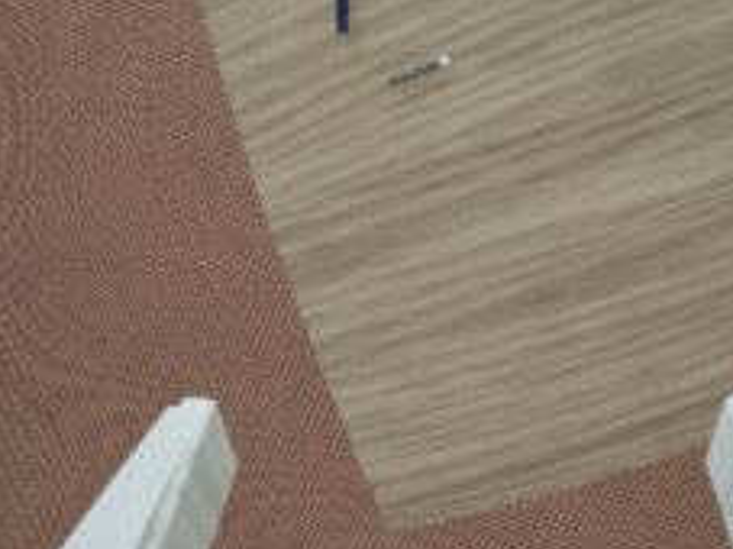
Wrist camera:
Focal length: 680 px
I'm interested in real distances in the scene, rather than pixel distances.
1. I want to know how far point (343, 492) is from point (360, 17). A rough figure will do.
~88 cm.
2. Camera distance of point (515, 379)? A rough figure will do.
~29 cm.
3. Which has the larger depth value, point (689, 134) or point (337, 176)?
Point (337, 176).
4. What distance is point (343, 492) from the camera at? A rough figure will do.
~104 cm.
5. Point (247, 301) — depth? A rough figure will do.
~104 cm.
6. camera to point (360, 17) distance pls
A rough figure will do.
~29 cm.
